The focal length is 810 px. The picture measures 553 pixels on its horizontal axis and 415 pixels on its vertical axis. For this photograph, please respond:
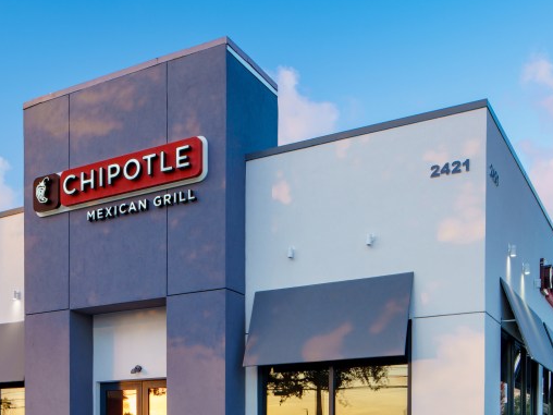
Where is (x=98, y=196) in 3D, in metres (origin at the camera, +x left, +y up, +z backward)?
(3.39, 0.21, -15.20)

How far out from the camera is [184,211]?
47.1 feet

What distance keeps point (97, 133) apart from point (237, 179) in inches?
124

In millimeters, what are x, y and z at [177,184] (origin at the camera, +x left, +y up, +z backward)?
(1773, 412, -14425)

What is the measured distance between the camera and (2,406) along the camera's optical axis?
55.1 feet

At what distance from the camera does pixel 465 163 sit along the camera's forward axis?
504 inches

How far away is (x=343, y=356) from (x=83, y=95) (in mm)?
7388

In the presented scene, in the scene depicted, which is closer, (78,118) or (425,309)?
(425,309)

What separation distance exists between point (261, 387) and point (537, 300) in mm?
6887

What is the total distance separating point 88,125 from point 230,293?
4.63m

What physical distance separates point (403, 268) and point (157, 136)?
201 inches

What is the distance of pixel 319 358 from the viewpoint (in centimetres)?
1279

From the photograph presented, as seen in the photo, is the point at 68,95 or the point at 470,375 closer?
the point at 470,375

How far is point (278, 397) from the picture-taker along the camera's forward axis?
13.8 metres

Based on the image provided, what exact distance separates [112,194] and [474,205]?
6.54 m

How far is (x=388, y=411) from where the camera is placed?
1277 cm

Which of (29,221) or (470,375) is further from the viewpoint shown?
(29,221)

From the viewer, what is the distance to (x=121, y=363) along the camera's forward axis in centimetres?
1531

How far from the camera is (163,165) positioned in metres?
14.5

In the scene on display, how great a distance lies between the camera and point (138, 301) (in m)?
14.6

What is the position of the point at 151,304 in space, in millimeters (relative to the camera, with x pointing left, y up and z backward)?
(2316, -1797, -14830)
